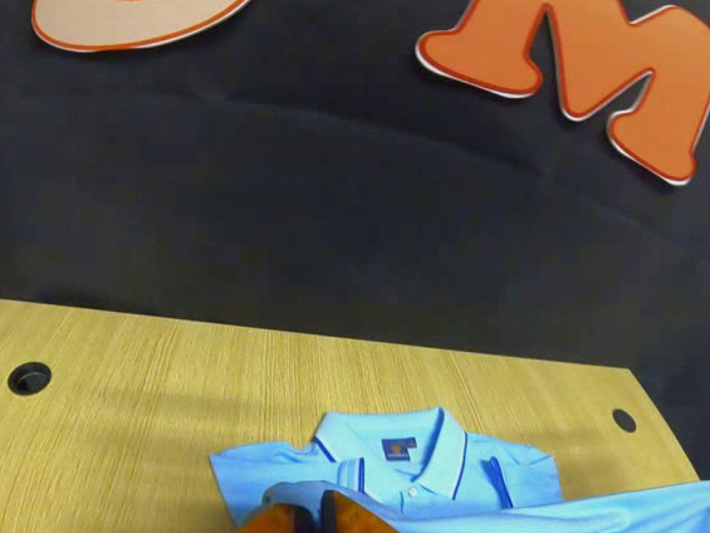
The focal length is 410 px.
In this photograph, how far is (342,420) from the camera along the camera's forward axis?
0.39 metres

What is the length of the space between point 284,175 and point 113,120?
19.1cm

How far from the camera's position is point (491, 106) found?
1.174ft

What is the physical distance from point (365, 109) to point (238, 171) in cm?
14.2

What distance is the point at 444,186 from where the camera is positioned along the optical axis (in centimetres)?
41.3

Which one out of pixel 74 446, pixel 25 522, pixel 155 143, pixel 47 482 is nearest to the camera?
pixel 25 522

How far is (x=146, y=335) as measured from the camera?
45.7 cm

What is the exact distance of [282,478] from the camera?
0.31 meters

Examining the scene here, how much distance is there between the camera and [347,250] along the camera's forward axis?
460 mm

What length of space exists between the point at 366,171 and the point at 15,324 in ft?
1.65

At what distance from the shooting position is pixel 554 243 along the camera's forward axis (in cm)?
45.7

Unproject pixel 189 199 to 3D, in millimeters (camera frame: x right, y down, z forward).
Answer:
(-172, -88, 399)

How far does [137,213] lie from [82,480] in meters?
0.32

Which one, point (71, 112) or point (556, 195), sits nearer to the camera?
point (71, 112)

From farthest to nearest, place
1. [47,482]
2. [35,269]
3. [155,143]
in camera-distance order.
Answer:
[35,269] → [155,143] → [47,482]

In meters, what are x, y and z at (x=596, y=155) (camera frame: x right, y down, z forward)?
(0.266, -0.154, 0.375)

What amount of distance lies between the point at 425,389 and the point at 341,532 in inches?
15.91

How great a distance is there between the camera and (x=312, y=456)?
1.108ft

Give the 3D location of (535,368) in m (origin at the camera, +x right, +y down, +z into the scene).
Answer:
(0.295, 0.172, 0.581)

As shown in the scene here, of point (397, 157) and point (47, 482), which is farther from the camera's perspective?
point (397, 157)

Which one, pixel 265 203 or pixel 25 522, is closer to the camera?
pixel 25 522

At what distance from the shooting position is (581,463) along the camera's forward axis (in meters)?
0.40

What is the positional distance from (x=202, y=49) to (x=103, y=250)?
0.940 ft
